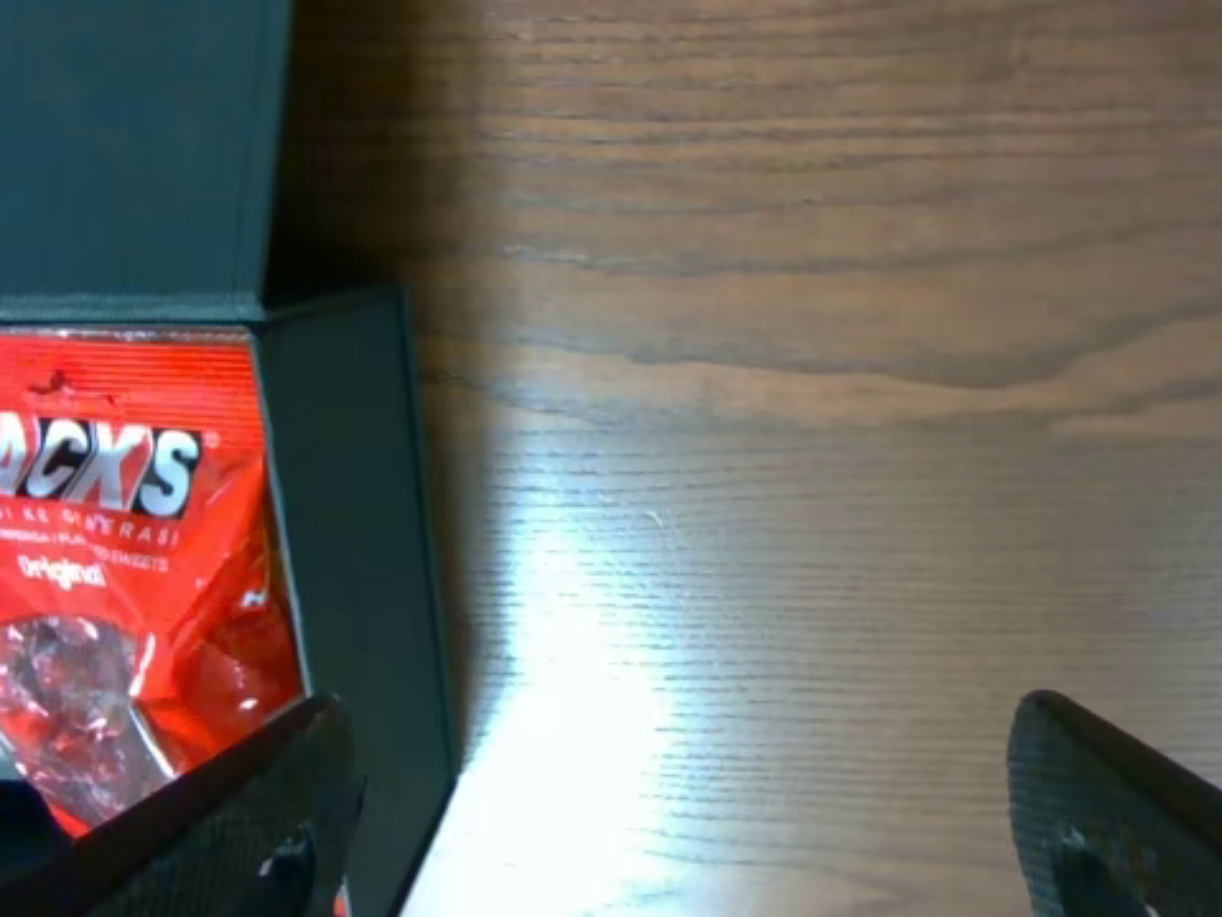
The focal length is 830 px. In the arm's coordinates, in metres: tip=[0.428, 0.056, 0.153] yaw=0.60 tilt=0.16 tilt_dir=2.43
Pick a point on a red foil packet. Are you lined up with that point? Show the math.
Red foil packet: pixel (87, 431)
Going straight down, the gripper lands at: (698, 425)
Error right in the image ≈ -0.151 m
Error up in the image ≈ 0.009 m
Image right, in the arm's axes = (cos(yaw), sin(yaw)) = (cos(0.60), sin(0.60)) = (0.825, 0.565)
Image up, in the arm's axes = (-sin(yaw), cos(yaw)) = (-0.565, 0.825)
Move = error right · image right + error up · image up = -0.151 · (0.825, 0.565) + 0.009 · (-0.565, 0.825) = (-0.130, -0.078) m
New position = tip + move = (0.428, 0.056) + (-0.130, -0.078) = (0.298, -0.022) m
Distance to move = √((-0.130)² + (-0.078)²) = 0.152 m
Lined up (within 0.02 m)? 0.152 ≥ 0.02, so no
